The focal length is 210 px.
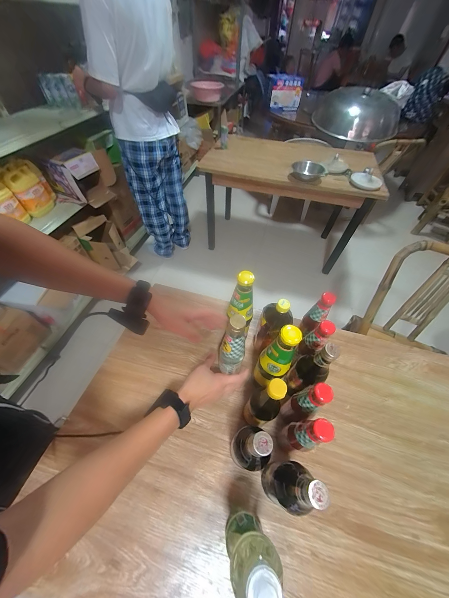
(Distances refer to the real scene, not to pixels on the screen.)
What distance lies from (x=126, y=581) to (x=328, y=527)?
1.254 ft

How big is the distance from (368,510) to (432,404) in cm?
31.8

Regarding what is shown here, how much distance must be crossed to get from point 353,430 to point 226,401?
315 mm

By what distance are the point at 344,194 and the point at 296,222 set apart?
1.106 meters

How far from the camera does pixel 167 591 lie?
365 mm

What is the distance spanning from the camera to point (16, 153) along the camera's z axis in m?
1.090

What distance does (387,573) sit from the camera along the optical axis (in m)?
0.386

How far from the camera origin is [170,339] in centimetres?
65.2

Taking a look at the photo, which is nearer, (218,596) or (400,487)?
(218,596)

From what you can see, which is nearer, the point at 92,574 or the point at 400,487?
the point at 92,574

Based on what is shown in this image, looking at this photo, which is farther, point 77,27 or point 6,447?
point 77,27

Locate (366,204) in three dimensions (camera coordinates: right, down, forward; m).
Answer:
(0.861, -0.571, 1.287)

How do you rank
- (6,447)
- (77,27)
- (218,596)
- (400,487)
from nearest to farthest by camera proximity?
(218,596) → (6,447) → (400,487) → (77,27)

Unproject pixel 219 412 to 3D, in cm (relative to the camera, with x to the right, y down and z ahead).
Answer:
(-1.2, 28.8, 53.8)

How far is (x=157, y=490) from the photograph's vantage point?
1.455 feet

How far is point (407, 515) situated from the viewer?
42.9 centimetres

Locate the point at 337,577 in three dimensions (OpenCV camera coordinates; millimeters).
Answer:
(202, 501, 382)

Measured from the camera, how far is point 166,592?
36.4 cm

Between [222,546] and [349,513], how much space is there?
26.3cm

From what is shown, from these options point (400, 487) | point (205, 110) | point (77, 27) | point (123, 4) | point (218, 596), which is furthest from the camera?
point (205, 110)

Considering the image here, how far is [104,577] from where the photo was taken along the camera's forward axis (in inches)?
14.62

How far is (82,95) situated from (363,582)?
6.764ft

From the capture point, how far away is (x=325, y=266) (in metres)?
1.835
